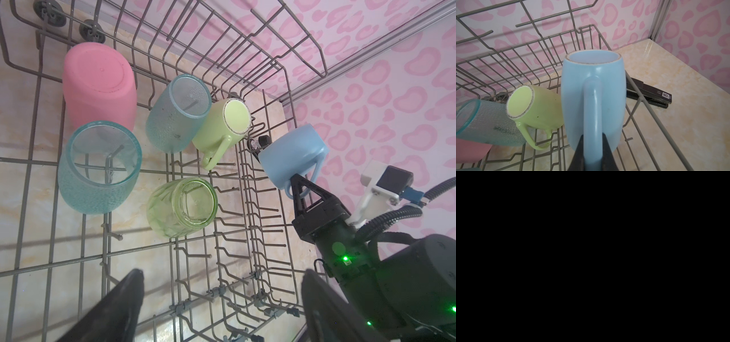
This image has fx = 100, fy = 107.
Tell me if the spot at pixel (591, 157) is farther away than the spot at pixel (519, 121).
No

In terms of distance to the camera, which is greater: the light-blue mug at pixel (593, 88) or the spot at pixel (629, 45)?
spot at pixel (629, 45)

How far are the spot at pixel (603, 16) and the light-blue mug at pixel (593, 88) from each other? (in centimeters) Just the number.
40

How much distance lies between the spot at pixel (591, 157) and the spot at pixel (519, 121), point to point? (in centimeters) Just the number.
15

If I'm looking through this camera, how far away is the spot at pixel (623, 83)? (in centimeters) Just the number.
9

I want the depth gap: how far behind the spot at pixel (518, 125) is the spot at pixel (603, 16)? (in centimeters) Just the number.
21

camera to the spot at pixel (576, 145) distance pls
(in centimeters) Just the number.
10

